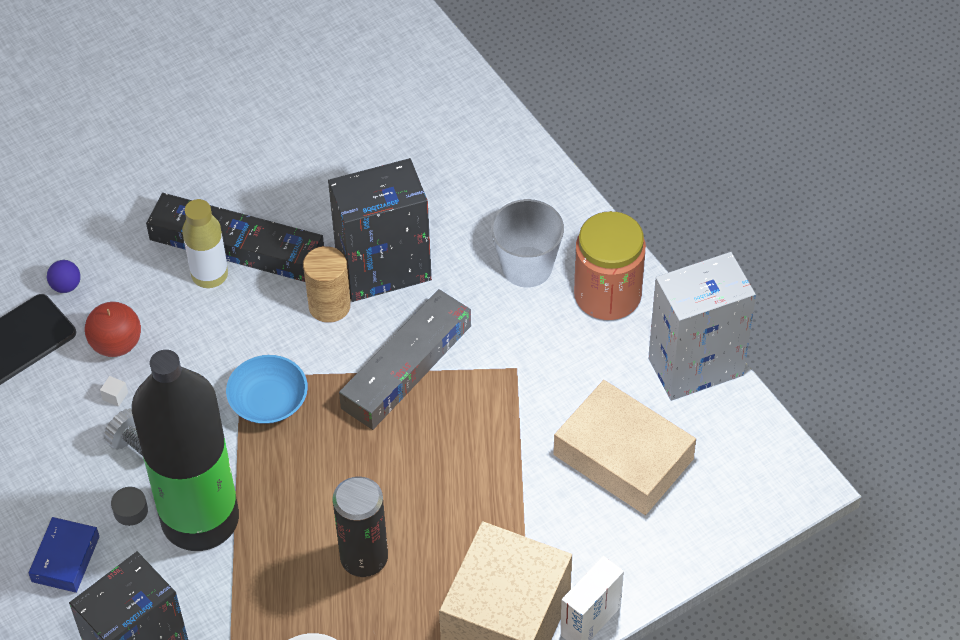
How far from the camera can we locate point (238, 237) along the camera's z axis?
269.2 cm

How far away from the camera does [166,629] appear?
2.317 meters

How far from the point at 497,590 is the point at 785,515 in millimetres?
366

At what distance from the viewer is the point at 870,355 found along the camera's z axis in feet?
12.118

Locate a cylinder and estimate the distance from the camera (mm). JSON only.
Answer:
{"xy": [129, 506], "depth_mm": 2500}

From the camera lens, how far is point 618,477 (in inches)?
97.94

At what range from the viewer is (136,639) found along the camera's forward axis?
7.492 ft

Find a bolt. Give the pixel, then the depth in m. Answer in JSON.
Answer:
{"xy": [122, 431], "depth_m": 2.541}

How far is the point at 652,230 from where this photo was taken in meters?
3.844

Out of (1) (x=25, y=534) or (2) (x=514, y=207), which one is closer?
(1) (x=25, y=534)

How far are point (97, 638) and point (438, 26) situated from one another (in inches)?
40.11

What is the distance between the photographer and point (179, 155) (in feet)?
9.219

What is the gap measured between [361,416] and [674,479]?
1.188 feet

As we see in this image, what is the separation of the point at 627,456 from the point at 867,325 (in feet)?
4.347

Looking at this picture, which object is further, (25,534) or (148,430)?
(25,534)

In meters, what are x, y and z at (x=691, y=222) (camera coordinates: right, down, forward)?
(0.362, -0.167, 3.853)

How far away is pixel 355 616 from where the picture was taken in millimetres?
2439

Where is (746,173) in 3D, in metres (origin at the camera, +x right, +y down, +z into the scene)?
(0.463, -0.254, 3.913)

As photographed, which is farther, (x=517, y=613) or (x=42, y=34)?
(x=42, y=34)
